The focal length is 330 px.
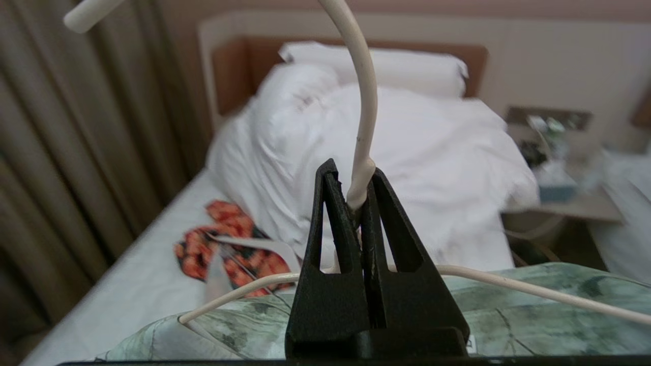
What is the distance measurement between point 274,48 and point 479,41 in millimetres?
913

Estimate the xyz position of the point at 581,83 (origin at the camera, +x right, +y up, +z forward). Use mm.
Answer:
(1098, 435, 1393)

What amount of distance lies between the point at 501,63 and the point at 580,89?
1.190ft

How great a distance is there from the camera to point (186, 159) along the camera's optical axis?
6.647 ft

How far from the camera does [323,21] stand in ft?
4.81

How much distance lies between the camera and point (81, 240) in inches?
56.79

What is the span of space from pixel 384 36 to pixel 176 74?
1.19 meters

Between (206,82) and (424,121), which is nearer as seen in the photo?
(424,121)

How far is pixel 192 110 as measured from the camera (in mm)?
1971

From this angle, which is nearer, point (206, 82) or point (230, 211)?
point (230, 211)

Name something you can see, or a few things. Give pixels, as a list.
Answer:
- cream wire hanger (364, 117)

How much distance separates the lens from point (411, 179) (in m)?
0.90

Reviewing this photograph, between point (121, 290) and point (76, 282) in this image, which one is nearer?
point (121, 290)

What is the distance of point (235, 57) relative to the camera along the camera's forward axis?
1481mm

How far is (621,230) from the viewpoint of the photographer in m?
1.22

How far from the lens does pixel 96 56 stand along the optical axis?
59.30 inches

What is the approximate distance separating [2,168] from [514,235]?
2012mm

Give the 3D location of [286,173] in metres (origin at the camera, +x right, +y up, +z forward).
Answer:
(-0.119, 0.031, 0.951)
